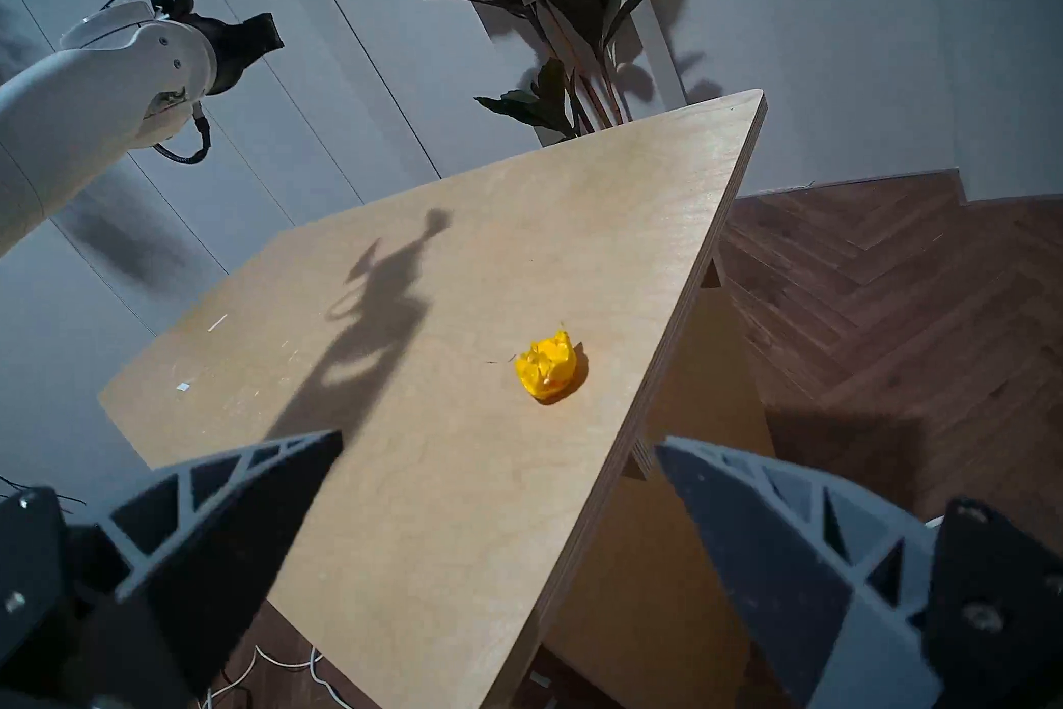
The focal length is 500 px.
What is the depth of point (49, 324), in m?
1.62
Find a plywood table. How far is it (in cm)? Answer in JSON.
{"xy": [419, 537], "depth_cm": 25.2}
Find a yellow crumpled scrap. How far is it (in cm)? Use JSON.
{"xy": [551, 366], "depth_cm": 27.4}
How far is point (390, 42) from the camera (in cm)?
210.8
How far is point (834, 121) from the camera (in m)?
1.42
